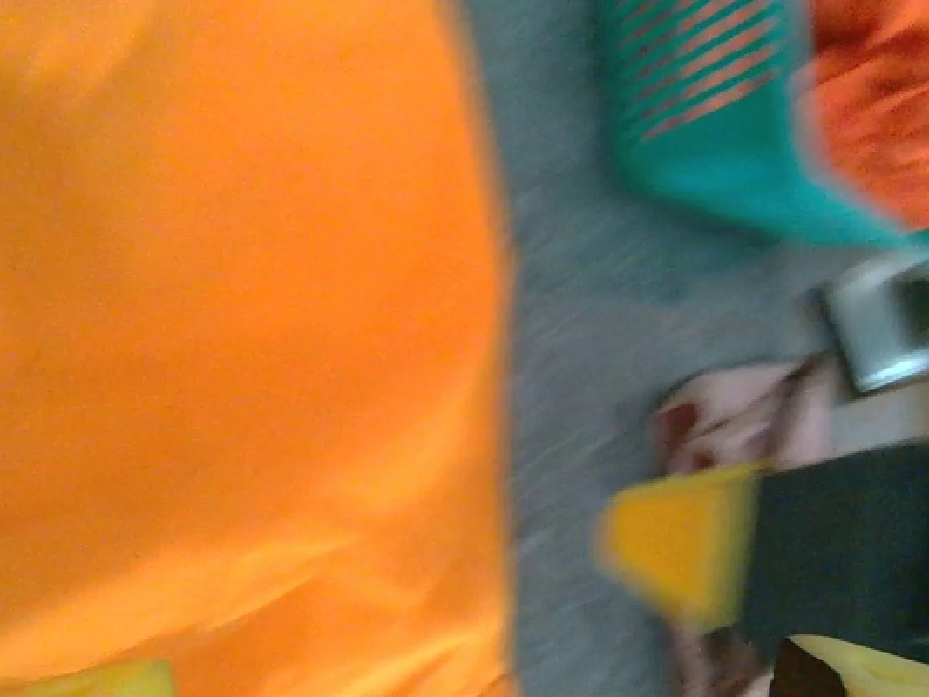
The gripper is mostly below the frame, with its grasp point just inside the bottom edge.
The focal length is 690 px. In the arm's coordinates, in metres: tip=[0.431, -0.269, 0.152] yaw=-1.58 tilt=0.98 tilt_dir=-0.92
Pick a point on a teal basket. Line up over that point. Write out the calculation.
Teal basket: at (708, 138)
Going straight down, the gripper lands at: (169, 601)
Offset right in the picture ≈ 0.236 m
Offset up in the picture ≈ 0.185 m
Picture right, in the arm's axes = (cos(yaw), sin(yaw)) = (cos(-1.58), sin(-1.58)) = (-0.009, -1.000)
Picture up, in the arm's axes = (-sin(yaw), cos(yaw)) = (1.000, -0.009)
Move = offset right × picture right + offset up × picture up = 0.236 × (-0.009, -1.000) + 0.185 × (1.000, -0.009) = (0.183, -0.238) m
Target = tip + move = (0.431, -0.269) + (0.183, -0.238) = (0.614, -0.507) m
Length of the move = √(0.183² + (-0.238)²) = 0.300 m
Already lined up (within 0.02 m)? 0.300 ≥ 0.02, so no
